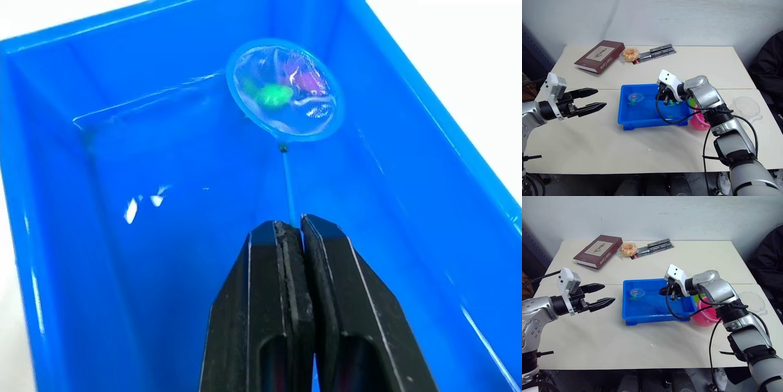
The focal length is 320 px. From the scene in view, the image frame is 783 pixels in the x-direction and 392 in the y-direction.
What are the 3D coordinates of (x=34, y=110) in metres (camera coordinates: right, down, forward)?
(-0.115, -0.042, 0.160)

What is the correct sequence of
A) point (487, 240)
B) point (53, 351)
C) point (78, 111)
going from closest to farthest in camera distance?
point (53, 351)
point (487, 240)
point (78, 111)

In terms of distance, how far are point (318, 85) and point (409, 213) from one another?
8.8cm

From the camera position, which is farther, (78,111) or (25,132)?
(78,111)

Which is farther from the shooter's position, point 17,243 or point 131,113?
point 131,113

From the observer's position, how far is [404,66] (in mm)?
157

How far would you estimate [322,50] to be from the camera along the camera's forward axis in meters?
0.203

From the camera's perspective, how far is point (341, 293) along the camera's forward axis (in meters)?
0.061

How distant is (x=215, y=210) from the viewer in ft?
0.609

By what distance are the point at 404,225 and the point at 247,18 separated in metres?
0.156

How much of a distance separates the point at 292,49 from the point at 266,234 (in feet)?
0.418

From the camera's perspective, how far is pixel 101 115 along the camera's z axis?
203 millimetres

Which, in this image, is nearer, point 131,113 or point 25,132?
point 25,132

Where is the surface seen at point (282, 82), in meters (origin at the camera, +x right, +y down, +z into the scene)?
(0.011, -0.060, 0.172)

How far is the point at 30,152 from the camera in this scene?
137 mm

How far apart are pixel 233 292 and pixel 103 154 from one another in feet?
0.557

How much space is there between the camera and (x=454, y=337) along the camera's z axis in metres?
0.162

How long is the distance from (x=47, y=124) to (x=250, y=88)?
110mm

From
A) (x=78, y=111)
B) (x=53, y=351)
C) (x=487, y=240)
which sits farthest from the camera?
(x=78, y=111)

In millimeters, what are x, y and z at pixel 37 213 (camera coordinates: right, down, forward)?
(-86, 8, 121)

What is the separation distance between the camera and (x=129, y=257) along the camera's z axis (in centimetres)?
17.3

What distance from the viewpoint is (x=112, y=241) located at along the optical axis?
0.176 m

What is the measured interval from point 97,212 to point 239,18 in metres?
0.143
